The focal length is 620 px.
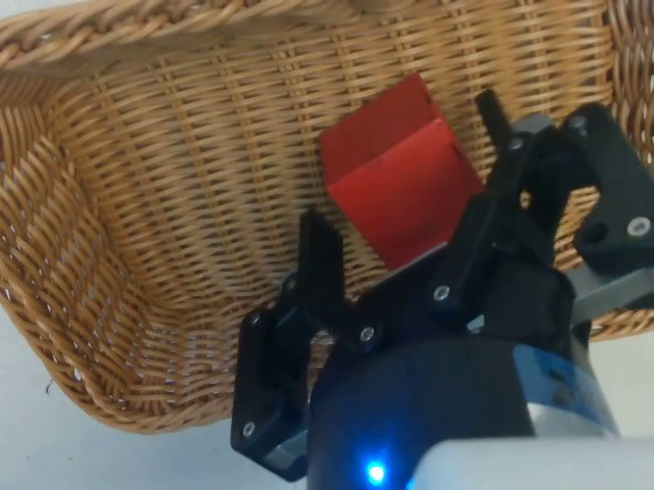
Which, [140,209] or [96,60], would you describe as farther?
[140,209]

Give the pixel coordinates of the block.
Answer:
[401,184]

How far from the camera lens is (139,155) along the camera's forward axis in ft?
0.896

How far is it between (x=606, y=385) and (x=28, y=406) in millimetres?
363

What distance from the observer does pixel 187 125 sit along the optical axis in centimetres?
26.7

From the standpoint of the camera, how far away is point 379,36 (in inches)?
10.01

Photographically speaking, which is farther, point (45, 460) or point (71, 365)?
point (45, 460)

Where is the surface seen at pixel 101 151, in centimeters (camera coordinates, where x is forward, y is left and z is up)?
(27.2, 9.9, 4.6)

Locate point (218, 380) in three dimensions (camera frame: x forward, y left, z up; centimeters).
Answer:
(30.3, 5.4, -6.1)

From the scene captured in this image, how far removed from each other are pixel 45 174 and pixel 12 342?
132mm

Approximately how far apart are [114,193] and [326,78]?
10.9 centimetres

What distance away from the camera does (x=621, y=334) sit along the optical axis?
287mm

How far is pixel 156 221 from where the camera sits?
0.293 m

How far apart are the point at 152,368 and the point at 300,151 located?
13.0cm

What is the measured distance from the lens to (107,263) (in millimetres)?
294

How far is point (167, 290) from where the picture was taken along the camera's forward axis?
1.040 feet

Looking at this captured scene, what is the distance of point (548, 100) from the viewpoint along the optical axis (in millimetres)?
276

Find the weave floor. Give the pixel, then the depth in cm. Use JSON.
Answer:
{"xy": [153, 236], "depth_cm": 29.8}

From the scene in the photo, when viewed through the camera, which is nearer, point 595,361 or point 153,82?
point 153,82
